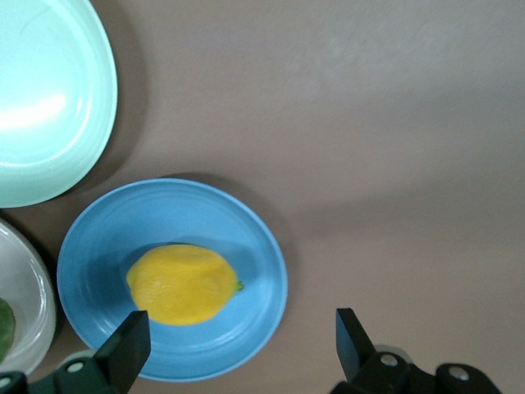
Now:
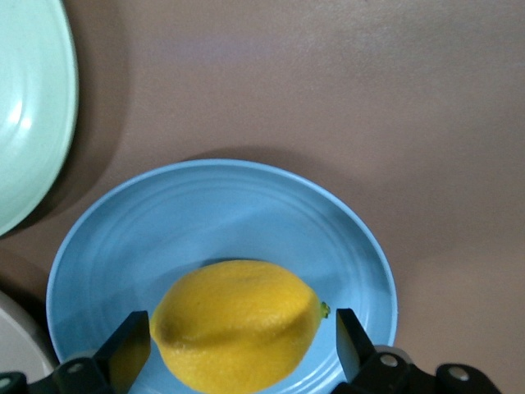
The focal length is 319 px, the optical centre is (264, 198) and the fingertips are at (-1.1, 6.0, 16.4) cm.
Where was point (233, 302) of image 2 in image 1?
[181, 267]
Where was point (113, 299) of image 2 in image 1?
[103, 257]
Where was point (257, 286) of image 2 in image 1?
[198, 260]
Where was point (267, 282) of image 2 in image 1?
[205, 259]
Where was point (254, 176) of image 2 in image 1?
[210, 195]
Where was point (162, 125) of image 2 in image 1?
[163, 145]
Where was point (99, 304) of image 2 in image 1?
[93, 259]
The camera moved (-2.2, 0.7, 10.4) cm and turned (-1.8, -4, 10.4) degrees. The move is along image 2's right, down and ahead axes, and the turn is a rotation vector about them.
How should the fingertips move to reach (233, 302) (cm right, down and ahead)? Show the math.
In image 1: (181, 267)
Lens distortion: small
With the camera's turn undone = (181, 267) rotated by (1.8, 4, -10.4) degrees = (217, 267)
Shift in y = 267 − 302 = -35 px
Pixels from centre = 267 − 198 = 69 px
Depth = (focal length × move down − pixels from centre × move ahead) / shift = (319 × 0.7 − 69 × 10.4) / (-35) = (223.3 − 717.6) / (-35) = -494.3 / (-35) = 14.1 cm
Right of the camera = (x − centre x) × depth / focal length = (233 − 264) × 14.1 / 319 = -1.4 cm
Down from the camera = (y − centre y) × depth / focal length = (302 − 198) × 14.1 / 319 = 4.6 cm
Offset = (right, down, depth) − fingertips = (-1.4, 4.6, 14.1) − (-1.1, 6.0, 16.4) = (-0.3, -1.4, -2.3) cm
Between the fingers? maybe
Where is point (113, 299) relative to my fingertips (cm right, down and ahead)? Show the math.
In image 1: (103, 257)
Lens distortion: small
With the camera's turn undone = (103, 257) rotated by (1.8, 4, -10.4) degrees = (143, 270)
Shift in x = 143 − 113 = 30 px
Pixels from centre = 143 − 264 = -121 px
Depth = (focal length × move right − pixels from centre × move ahead) / shift = (319 × (-2.2) − (-121) × 10.4) / 30 = (-701.8 − (-1258.4)) / 30 = 556.6 / 30 = 18.6 cm
Right of the camera = (x − centre x) × depth / focal length = (113 − 264) × 18.6 / 319 = -8.8 cm
Down from the camera = (y − centre y) × depth / focal length = (299 − 198) × 18.6 / 319 = 5.9 cm
Offset = (right, down, depth) − fingertips = (-8.8, 5.9, 18.6) − (-1.1, 6.0, 16.4) = (-7.7, -0.1, 2.2) cm
Between the fingers? no
